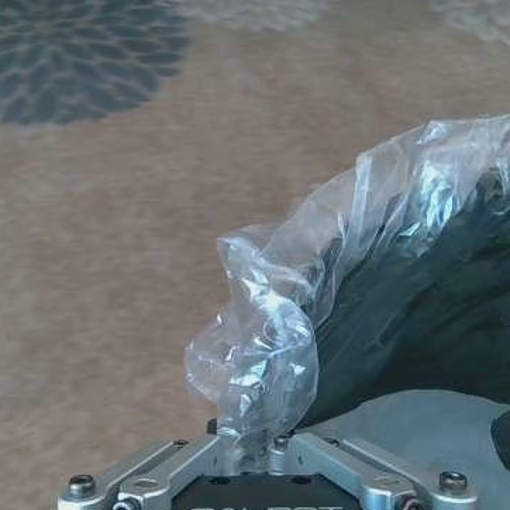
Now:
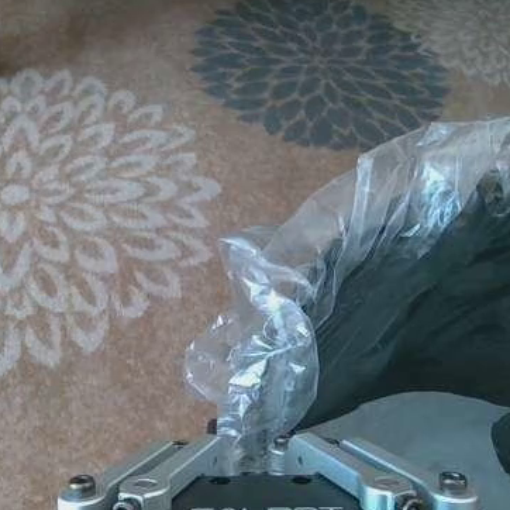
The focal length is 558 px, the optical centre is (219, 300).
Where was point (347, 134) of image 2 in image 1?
[76, 105]
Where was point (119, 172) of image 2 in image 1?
out of view
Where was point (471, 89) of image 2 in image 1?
[212, 36]
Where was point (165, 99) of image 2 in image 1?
out of view
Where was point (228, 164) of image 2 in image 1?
out of view
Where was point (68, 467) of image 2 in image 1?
out of view
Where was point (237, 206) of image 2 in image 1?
out of view
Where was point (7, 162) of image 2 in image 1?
out of view
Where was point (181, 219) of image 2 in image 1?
out of view
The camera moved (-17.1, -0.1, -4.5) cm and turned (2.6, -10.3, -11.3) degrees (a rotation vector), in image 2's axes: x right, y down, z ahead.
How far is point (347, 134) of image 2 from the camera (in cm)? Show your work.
In image 1: (76, 105)
Lens distortion: small
With the camera's turn undone = (76, 105) rotated by (-2.6, 10.3, 11.3) degrees = (217, 123)
Shift in x = 217 - 347 = -130 px
Pixels from centre = 217 - 219 = -2 px
Depth = (focal length × move right - pixels from centre × move ahead) / shift = (558 × (-17.1) - (-2) × (-4.5)) / (-130) = (-9541.8 - 9) / (-130) = -9550.8 / (-130) = 73.5 cm
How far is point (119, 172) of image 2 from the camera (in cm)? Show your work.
In image 1: out of view, so can't triangulate
Depth by eye ≈ 64.9 cm
